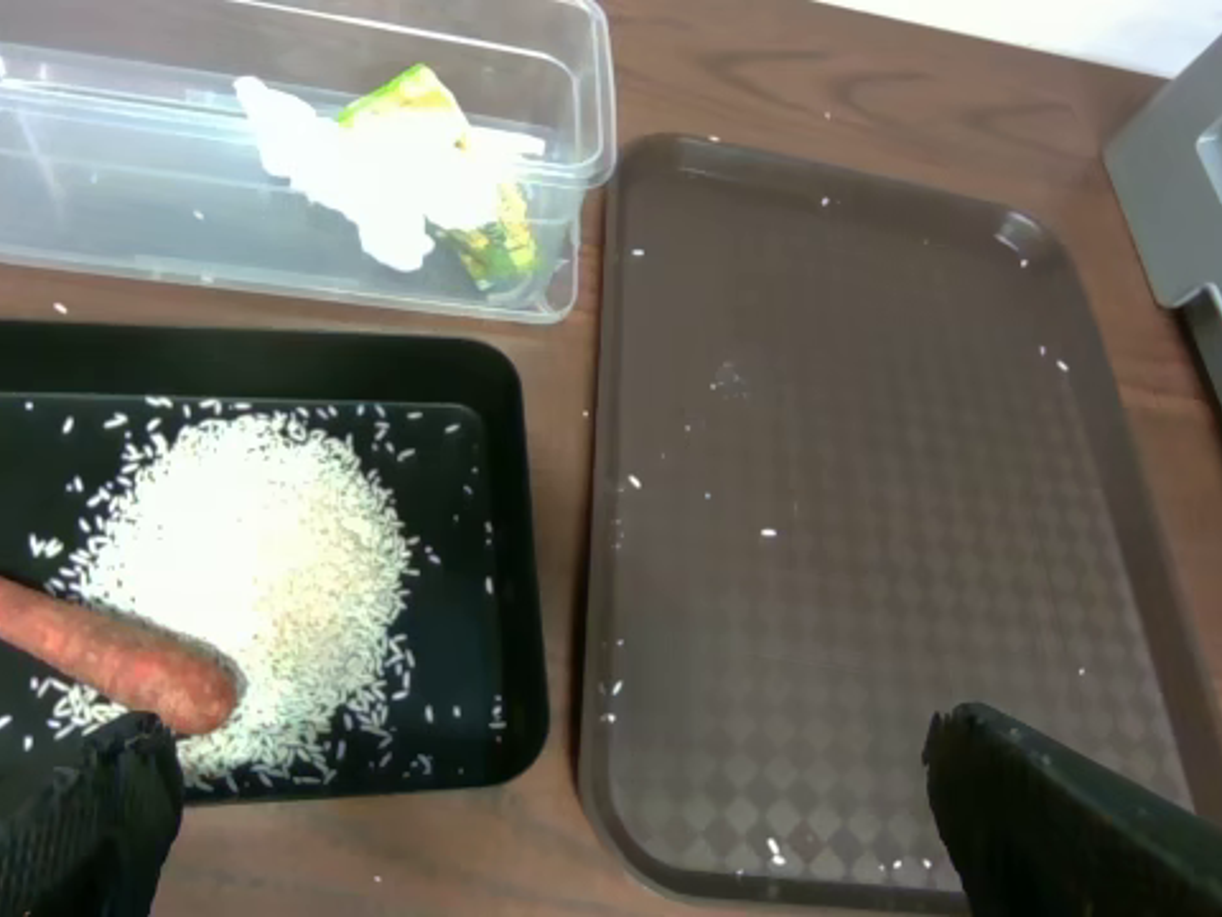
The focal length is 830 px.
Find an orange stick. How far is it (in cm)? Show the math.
Pixel: (85, 635)
Opposite edges: (58, 674), (91, 608)
Apparent size = √((91 − 58)² + (674 − 608)²) = 74 px
Physical size ≈ 2.5 cm
Distance from the camera = focal length × physical size / apparent size = 830 × 2.5 / 74 = 28.0 cm
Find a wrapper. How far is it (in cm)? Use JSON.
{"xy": [408, 103], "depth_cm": 41.6}
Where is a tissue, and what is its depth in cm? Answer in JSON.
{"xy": [365, 177], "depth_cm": 34.2}
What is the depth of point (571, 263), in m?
0.437
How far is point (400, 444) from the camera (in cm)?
37.9
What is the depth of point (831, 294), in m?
0.473
